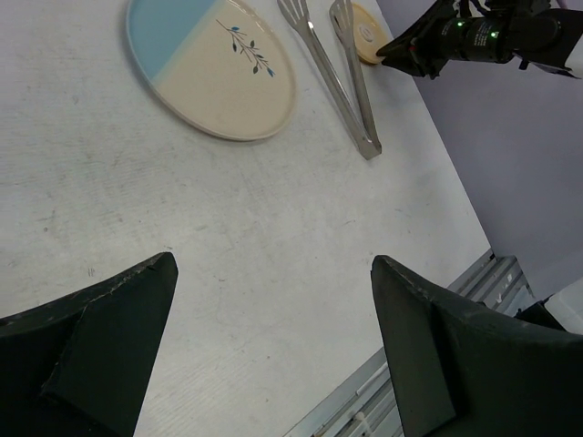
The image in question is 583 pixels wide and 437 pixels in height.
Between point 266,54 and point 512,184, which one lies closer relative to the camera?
point 266,54

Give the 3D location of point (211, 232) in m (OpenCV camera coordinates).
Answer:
(-0.071, 0.010, 0.347)

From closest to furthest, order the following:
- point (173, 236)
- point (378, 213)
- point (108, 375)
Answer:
point (108, 375) < point (173, 236) < point (378, 213)

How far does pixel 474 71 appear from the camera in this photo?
0.654 m

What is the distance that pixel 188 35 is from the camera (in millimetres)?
389

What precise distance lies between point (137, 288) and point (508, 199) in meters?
0.746

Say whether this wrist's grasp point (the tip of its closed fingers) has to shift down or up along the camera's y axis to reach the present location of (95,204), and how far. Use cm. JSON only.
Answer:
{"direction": "up", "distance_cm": 3.1}

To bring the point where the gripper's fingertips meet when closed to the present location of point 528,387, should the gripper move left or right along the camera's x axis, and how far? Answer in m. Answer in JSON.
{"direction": "right", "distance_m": 0.043}

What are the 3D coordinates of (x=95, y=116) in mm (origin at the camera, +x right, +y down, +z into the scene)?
(-167, -93, 313)

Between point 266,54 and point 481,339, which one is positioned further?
point 266,54

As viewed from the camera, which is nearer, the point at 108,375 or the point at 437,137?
the point at 108,375

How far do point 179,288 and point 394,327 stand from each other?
0.235 m

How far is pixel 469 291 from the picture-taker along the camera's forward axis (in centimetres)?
60.0

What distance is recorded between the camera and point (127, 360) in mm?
107

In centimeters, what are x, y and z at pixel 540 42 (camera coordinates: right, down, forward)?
(30.4, -21.3, 42.0)

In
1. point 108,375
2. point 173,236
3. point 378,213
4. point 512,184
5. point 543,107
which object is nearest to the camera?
point 108,375

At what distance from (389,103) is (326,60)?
149 millimetres

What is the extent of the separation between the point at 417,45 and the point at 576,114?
29.2 cm

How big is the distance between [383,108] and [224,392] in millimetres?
493

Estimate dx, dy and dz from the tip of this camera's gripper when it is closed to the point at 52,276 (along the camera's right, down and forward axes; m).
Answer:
(-0.166, 0.023, 0.112)

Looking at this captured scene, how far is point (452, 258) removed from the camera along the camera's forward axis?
1.927 ft

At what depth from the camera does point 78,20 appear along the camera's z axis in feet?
1.078

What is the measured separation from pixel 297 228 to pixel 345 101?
0.757 ft

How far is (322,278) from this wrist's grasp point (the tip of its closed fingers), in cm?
27.2

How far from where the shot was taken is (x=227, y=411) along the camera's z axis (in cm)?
30.7

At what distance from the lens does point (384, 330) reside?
0.423 feet

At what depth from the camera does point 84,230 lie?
282 mm
